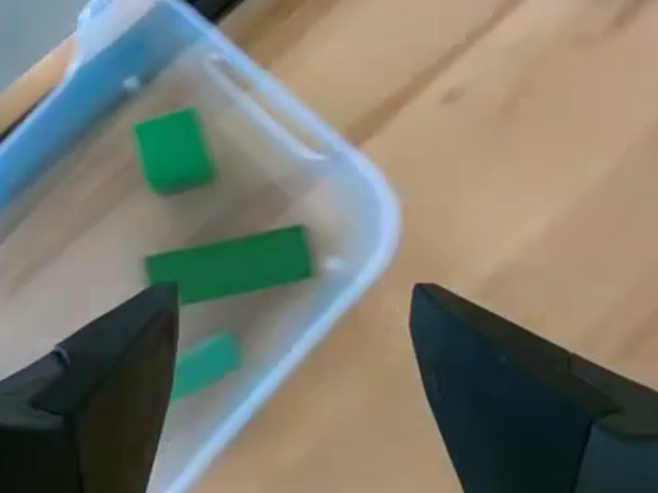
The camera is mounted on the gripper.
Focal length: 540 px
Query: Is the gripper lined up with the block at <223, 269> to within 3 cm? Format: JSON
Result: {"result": false}
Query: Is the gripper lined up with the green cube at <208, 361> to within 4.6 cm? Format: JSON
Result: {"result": false}
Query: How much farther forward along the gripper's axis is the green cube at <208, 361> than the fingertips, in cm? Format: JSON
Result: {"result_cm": 12.1}
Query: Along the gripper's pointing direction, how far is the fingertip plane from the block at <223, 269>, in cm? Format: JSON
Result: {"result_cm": 12.9}
